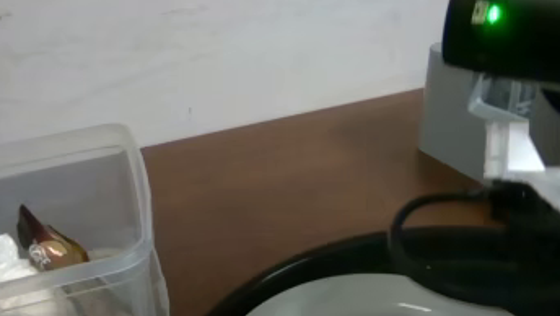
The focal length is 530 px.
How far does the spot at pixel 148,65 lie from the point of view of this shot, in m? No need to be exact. The camera is 0.59 m from the spot at pixel 148,65.
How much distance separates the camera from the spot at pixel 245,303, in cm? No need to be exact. Estimated at 33 cm.
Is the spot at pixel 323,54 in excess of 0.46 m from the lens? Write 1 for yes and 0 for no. 1
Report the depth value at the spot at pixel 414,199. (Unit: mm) About 457 mm from the camera.
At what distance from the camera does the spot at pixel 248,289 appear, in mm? Close to 338 mm.
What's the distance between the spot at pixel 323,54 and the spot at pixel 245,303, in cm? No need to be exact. 40 cm or so.
